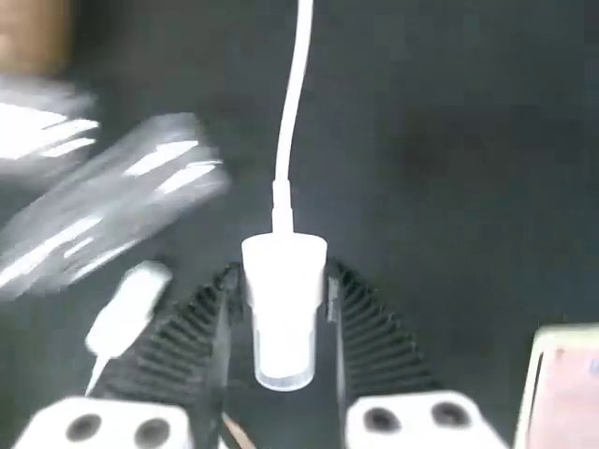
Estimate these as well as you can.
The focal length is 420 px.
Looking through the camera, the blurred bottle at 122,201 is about 22cm away.
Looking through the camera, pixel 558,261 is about 25cm away.
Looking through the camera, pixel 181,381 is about 9cm away.
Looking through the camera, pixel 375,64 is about 22cm away.
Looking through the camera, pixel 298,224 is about 23cm away.
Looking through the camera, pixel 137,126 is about 21cm away.
